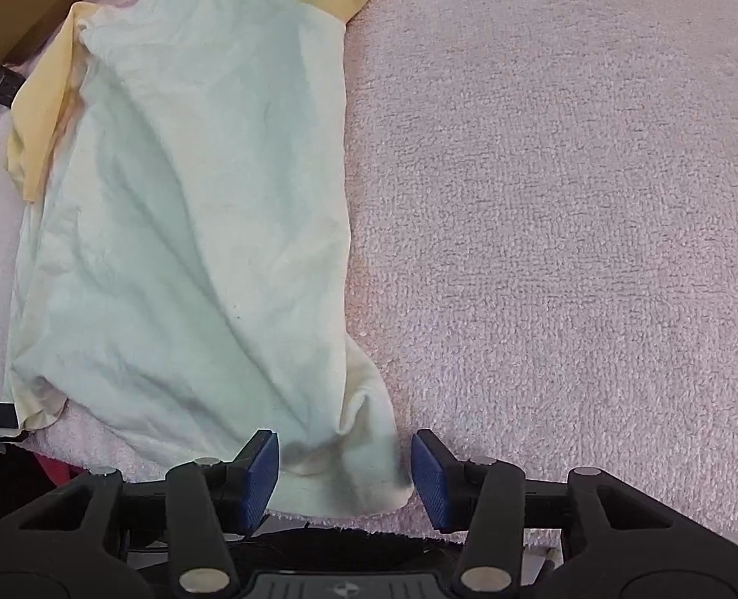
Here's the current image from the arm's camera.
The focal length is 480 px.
Comparing the point at 649,431 and the towel at 590,199, the smaller distance from the camera belongs to the point at 649,431.
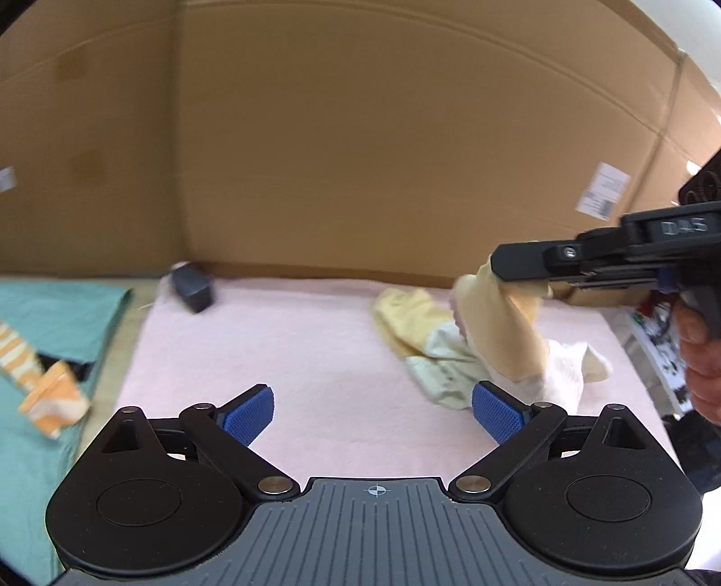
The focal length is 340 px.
Comparing the tall cardboard wall at 361,135 and the pink blanket at 293,361, the smaller distance from the camera belongs to the tall cardboard wall.
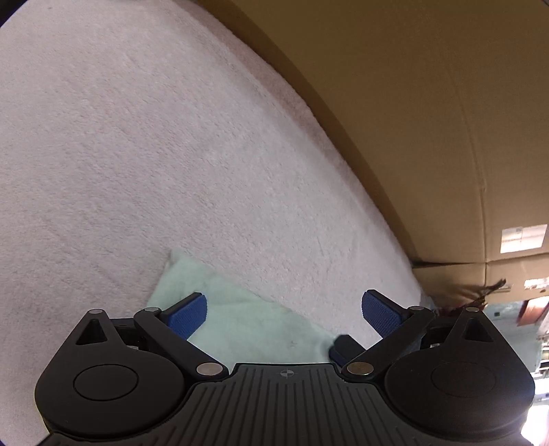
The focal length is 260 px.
Comparing the cardboard wall at 429,103 and the point at 443,143, the smaller distance from the camera belongs to the cardboard wall at 429,103.
